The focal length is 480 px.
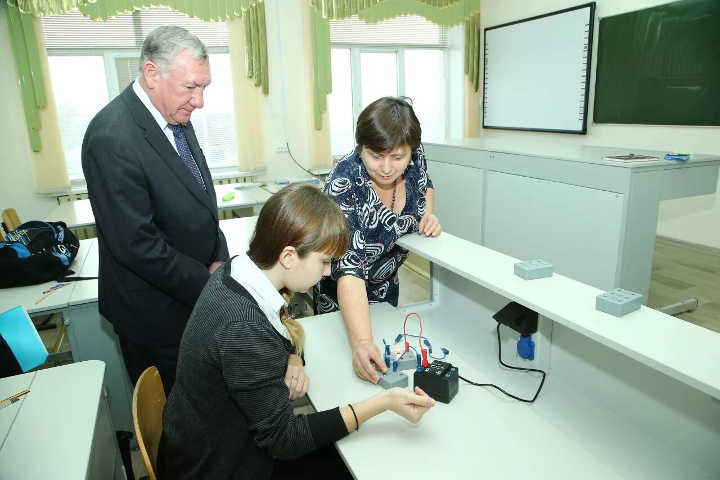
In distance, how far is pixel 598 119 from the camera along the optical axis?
4.85 m

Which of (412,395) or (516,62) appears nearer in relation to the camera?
(412,395)

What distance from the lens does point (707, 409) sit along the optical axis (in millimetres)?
1007

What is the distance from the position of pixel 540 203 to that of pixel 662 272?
1432mm

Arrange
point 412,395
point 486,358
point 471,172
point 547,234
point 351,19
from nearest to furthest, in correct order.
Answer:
1. point 412,395
2. point 486,358
3. point 547,234
4. point 471,172
5. point 351,19

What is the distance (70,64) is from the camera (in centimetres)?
461

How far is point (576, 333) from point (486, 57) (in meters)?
5.48

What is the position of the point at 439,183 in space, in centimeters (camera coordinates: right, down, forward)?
(69, -49, 420)

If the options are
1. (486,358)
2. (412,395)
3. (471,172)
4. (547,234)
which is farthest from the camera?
(471,172)

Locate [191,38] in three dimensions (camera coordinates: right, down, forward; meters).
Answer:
(-0.50, -0.60, 1.44)

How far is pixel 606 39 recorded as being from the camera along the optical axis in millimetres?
4613

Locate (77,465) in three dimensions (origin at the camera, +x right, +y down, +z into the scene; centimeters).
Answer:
(-63, 50, 108)

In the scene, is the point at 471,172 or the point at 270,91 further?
the point at 270,91

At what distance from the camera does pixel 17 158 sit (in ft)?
14.8

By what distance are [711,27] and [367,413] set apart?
173 inches

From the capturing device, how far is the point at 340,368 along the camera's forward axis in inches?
52.2

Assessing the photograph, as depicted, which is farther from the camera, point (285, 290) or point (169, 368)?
point (169, 368)

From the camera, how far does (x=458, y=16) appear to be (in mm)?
5926

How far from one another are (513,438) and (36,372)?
54.3 inches

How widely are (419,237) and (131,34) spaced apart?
426 cm

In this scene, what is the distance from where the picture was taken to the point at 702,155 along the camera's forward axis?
289 centimetres

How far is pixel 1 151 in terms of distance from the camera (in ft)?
14.6

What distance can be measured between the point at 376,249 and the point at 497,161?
87.1 inches
